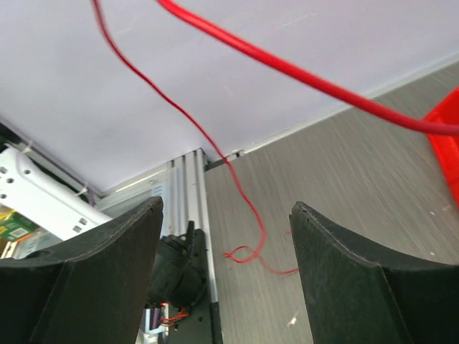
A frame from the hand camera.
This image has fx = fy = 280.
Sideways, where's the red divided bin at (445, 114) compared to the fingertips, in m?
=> 0.30 to the right
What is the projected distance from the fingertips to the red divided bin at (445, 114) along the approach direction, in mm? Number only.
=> 232
